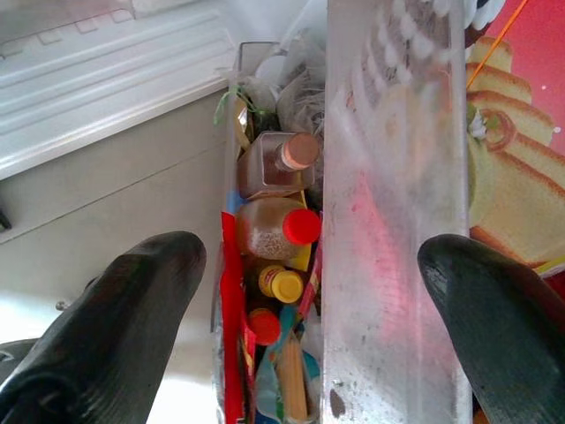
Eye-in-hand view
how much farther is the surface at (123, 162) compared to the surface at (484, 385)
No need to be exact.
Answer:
0.53 metres.
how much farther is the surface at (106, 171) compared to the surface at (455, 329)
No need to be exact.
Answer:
0.51 metres.
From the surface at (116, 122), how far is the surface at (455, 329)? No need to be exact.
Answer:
0.60 metres.
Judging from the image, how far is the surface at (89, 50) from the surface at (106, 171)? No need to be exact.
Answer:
0.19 metres.
